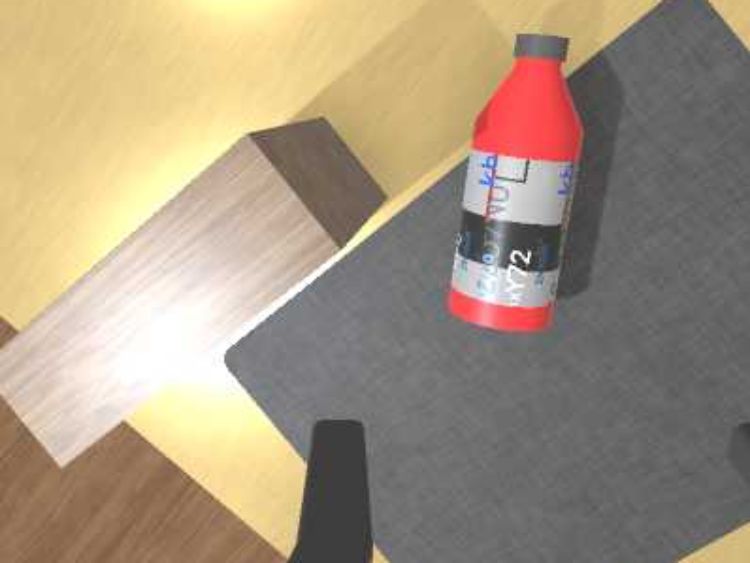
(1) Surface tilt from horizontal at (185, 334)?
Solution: 0 degrees
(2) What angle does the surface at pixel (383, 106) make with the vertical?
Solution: 90 degrees
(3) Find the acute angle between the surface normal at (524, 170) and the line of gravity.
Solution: 0 degrees
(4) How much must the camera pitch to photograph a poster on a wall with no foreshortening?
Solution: 73 degrees
